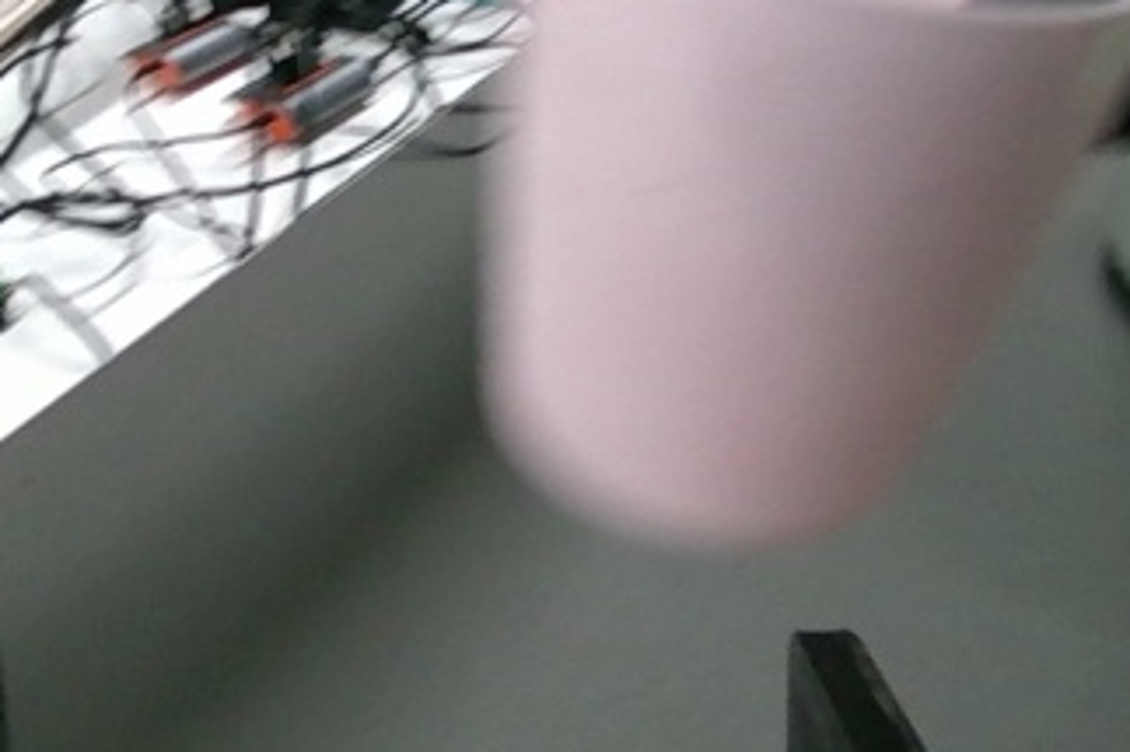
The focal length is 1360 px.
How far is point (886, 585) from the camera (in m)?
0.656
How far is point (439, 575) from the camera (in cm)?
65.0
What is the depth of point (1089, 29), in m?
0.210
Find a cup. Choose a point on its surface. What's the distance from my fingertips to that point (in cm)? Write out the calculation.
Where the fingertips would meet: at (401, 723), depth ≈ 16.4 cm
Cup: at (792, 152), depth ≈ 21.9 cm
Forward = object depth − fingertip depth = 21.9 − 16.4 = 5.5 cm
Right of the fingertips ≈ 6.0 cm
Down from the fingertips ≈ -7.2 cm
Straight-line distance = √(forward² + right² + down²) = √(5.5² + 6.0² + (-7.2)²) = 10.9 cm
